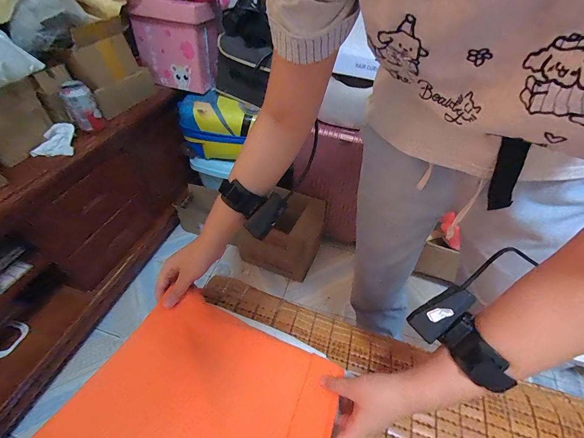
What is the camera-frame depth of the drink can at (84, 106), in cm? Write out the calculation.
Edge pixels: (69, 80), (93, 131)
Physical size parallel to the image plane ≈ 14.2 cm
Size in the image = √((93 − 69)² + (131 − 80)²) = 56 px
Focal length ≈ 280 px
Distance from the camera = focal length × physical size / size in the image = 280 × 14.2 / 56 = 71.0 cm
